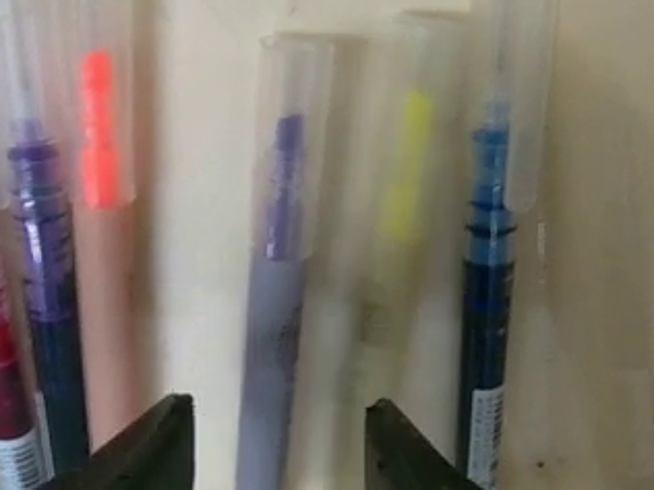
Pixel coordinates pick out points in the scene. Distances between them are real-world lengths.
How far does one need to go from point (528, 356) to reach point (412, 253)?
35 millimetres

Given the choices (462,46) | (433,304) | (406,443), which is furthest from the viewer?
(433,304)

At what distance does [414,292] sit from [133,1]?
0.244ft

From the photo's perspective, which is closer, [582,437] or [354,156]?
[354,156]

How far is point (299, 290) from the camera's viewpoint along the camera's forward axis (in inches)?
6.26

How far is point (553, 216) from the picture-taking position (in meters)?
0.15

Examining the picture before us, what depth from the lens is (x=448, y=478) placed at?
10.2 centimetres

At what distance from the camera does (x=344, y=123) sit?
14.8 cm

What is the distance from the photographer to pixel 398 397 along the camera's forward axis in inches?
6.74

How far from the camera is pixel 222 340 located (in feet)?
0.55

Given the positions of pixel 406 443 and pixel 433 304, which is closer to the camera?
pixel 406 443

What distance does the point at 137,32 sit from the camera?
141mm

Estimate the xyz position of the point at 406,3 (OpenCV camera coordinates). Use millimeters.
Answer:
(13, -40, 140)

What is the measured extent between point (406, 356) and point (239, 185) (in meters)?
0.05

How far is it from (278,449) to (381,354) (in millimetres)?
31

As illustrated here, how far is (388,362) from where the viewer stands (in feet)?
0.55

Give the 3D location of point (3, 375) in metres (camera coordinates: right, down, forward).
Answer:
(-0.066, 0.027, 0.163)

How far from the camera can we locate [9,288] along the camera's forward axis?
0.16 meters

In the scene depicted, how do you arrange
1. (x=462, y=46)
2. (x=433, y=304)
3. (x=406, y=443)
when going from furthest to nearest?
(x=433, y=304), (x=462, y=46), (x=406, y=443)

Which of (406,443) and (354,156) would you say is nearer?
(406,443)

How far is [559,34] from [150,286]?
88 millimetres

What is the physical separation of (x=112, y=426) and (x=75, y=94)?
0.233 ft

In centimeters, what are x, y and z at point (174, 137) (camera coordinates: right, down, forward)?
(-2.8, -1.9, 14.9)
